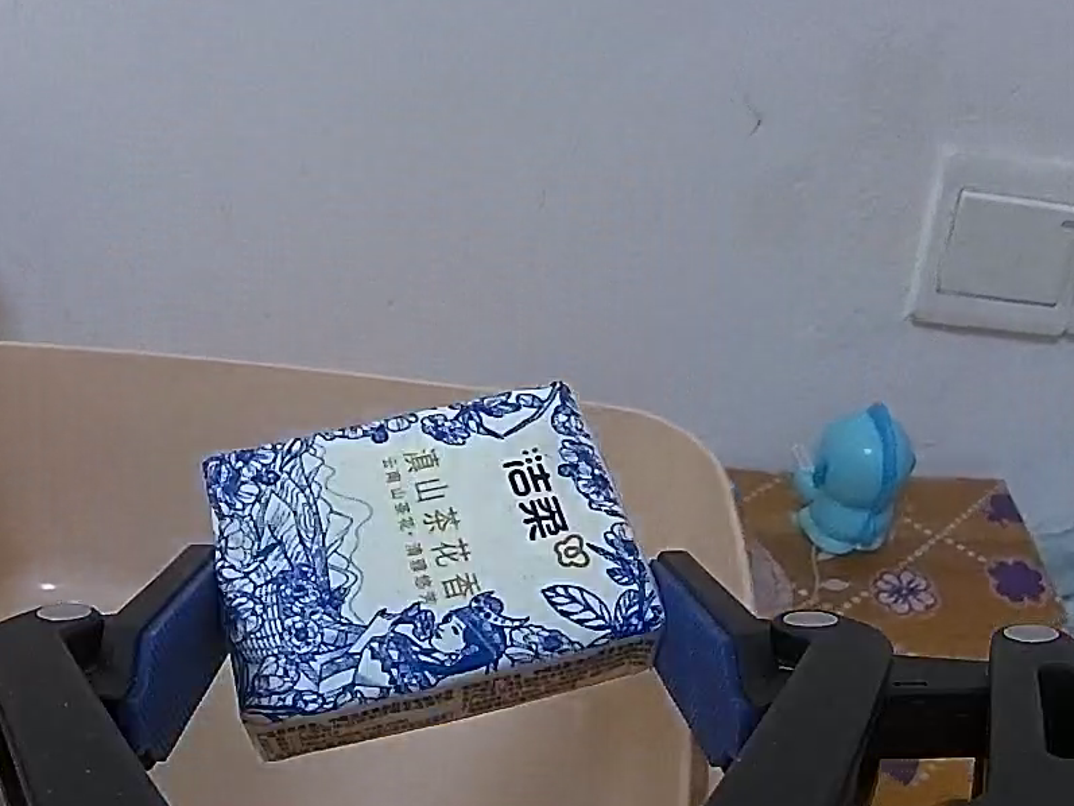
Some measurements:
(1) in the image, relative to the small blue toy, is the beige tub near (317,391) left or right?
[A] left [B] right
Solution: [A] left
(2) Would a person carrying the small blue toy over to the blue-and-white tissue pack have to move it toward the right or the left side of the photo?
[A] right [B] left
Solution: [B] left
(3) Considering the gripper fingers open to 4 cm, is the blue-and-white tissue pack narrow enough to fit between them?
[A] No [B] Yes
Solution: [A] No
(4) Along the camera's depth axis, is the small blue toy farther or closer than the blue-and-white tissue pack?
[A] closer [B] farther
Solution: [B] farther
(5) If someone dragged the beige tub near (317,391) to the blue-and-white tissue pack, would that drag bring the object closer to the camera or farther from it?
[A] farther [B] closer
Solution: [B] closer
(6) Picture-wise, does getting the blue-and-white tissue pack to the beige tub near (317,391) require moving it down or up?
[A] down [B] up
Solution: [B] up
